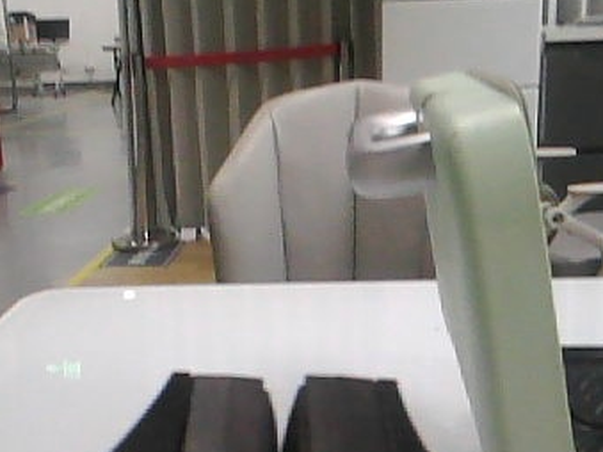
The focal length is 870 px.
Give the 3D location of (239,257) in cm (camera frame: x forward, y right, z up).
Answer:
(140.9, -10.1, -5.1)

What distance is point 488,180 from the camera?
12.52 inches

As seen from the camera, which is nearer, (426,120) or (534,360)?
(534,360)

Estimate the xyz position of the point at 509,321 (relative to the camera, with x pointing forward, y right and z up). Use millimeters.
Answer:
(327, 78, -36)

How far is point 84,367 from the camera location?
735 millimetres

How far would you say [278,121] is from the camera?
1.46m

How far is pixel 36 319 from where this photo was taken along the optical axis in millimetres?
858

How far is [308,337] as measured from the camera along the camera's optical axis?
789 millimetres

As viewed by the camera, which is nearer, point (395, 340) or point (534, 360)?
point (534, 360)

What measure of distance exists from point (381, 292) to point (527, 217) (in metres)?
0.59

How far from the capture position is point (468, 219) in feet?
1.05

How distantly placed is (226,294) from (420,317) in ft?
0.69

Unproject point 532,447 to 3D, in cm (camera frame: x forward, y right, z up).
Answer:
(33.8, 8.9, -8.6)

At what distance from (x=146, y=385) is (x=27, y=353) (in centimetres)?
14.2

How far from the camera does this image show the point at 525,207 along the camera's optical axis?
317 mm

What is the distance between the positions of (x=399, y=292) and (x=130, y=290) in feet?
0.95

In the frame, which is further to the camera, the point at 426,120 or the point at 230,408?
the point at 426,120

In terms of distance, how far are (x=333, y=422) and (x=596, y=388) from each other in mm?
473

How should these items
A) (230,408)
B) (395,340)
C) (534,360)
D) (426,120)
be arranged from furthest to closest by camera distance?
(395,340), (426,120), (534,360), (230,408)

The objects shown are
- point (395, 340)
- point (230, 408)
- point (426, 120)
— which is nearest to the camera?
point (230, 408)

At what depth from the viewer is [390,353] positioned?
746mm

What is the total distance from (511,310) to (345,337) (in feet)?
1.53

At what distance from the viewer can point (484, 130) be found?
0.32m
